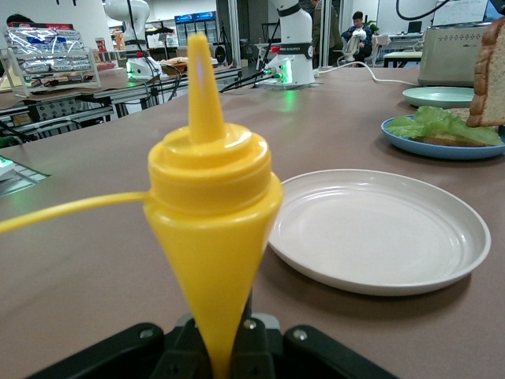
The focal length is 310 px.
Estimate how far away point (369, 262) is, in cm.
25.3
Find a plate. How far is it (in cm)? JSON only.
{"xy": [365, 232], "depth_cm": 29.1}
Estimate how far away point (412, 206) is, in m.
0.318
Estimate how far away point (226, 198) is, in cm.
8.8
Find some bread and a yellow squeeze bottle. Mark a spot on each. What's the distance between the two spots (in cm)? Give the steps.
Bread: at (486, 106), depth ≈ 44.2 cm
Yellow squeeze bottle: at (213, 203), depth ≈ 8.7 cm
Difference in the image plane ≈ 37.2 cm
Depth difference = 44.2 - 8.7 = 35.5 cm
Straight-line distance = √(difference in the image plane² + depth difference²) = √(37.2² + 35.5²) = 51.4 cm
